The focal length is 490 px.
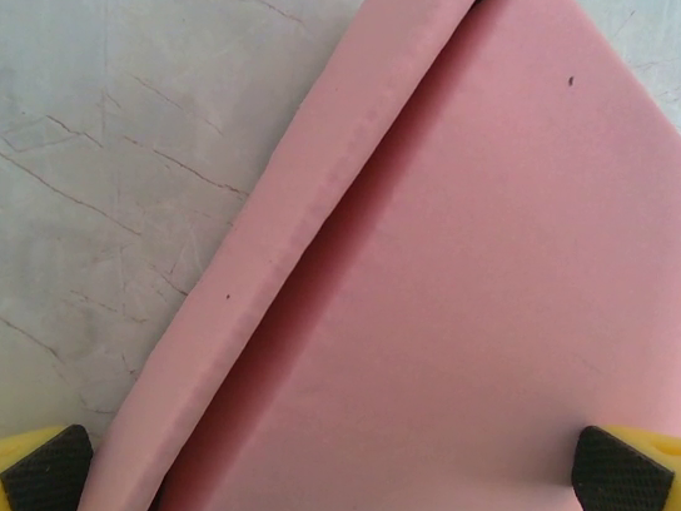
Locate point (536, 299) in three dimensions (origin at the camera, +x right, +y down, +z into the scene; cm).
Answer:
(3.7, 0.8, 9.3)

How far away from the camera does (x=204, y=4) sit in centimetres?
8.8

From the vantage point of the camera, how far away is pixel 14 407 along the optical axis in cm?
8.8

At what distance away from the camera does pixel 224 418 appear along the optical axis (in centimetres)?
7.5

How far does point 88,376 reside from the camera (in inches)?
3.62

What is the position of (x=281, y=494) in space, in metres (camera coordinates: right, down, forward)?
(-0.009, 0.037, 0.076)

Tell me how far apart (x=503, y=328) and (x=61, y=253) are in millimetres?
81

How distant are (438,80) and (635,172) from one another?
5.0 cm

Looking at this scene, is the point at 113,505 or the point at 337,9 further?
the point at 337,9

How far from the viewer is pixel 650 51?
0.135 metres

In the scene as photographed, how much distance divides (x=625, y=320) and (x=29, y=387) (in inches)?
4.69

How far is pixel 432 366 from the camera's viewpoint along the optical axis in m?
0.085

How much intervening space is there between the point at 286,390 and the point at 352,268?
21 millimetres

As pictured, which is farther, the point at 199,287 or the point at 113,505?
the point at 199,287

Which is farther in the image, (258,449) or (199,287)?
(199,287)

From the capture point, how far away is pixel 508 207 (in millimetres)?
86

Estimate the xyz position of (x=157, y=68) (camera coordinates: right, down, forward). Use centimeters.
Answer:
(-3.2, -3.3, 8.6)

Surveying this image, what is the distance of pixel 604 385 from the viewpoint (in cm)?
10.4

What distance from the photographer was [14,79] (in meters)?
0.078
